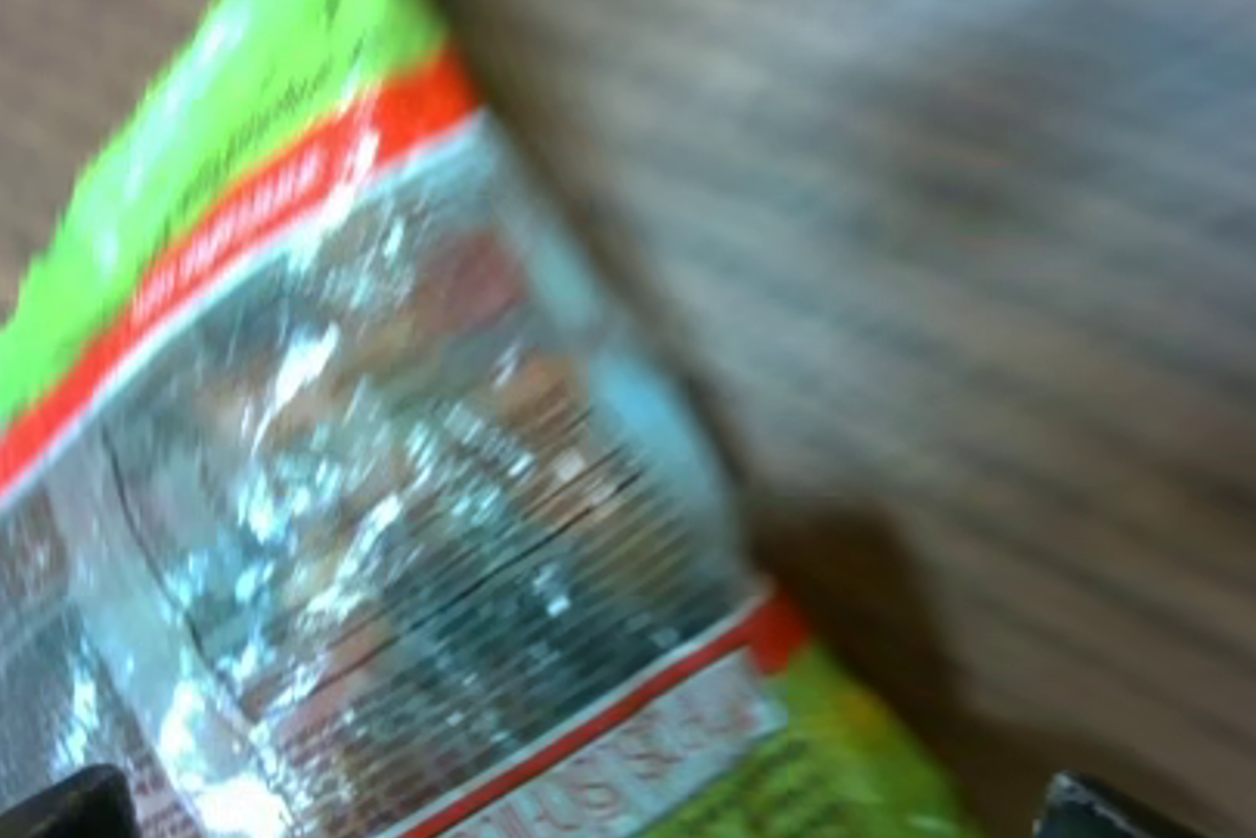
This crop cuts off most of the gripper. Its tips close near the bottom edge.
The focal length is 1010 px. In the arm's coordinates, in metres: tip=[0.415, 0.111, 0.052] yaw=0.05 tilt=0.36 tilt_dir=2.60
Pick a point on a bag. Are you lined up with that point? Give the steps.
Bag: pixel (370, 585)
Spot straight below the gripper: (641, 709)
Offset right in the picture ≈ -0.033 m
Offset up in the picture ≈ 0.013 m
Picture right, in the arm's axes = (cos(yaw), sin(yaw)) = (cos(0.05), sin(0.05)) = (0.999, 0.050)
Picture up, in the arm's axes = (-sin(yaw), cos(yaw)) = (-0.050, 0.999)
Move = offset right · picture right + offset up · picture up = -0.033 · (0.999, 0.050) + 0.013 · (-0.050, 0.999) = (-0.034, 0.011) m
New position = tip + move = (0.415, 0.111) + (-0.034, 0.011) = (0.381, 0.122) m
Length of the move = √((-0.034)² + 0.011²) = 0.036 m
Lined up (within 0.02 m)? 0.036 ≥ 0.02, so no
